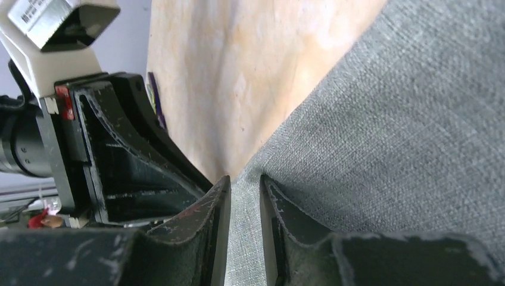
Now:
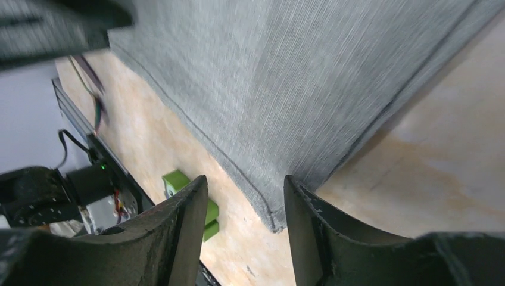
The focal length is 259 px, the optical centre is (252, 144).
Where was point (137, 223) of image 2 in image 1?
on the gripper
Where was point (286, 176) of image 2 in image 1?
on the gripper
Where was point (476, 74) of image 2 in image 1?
out of view
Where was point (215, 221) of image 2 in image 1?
out of view
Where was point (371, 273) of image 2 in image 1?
on the gripper
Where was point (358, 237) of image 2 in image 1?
on the gripper
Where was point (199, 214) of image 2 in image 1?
on the gripper
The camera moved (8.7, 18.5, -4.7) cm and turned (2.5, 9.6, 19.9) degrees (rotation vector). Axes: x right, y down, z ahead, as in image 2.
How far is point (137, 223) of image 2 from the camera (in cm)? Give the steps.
Same point in image 1: it moves with the camera, so can't triangulate
Estimated depth ≈ 7.9 cm
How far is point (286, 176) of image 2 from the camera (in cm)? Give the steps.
Same point in image 1: it moves with the camera, so can't triangulate
Estimated depth ≈ 14.1 cm
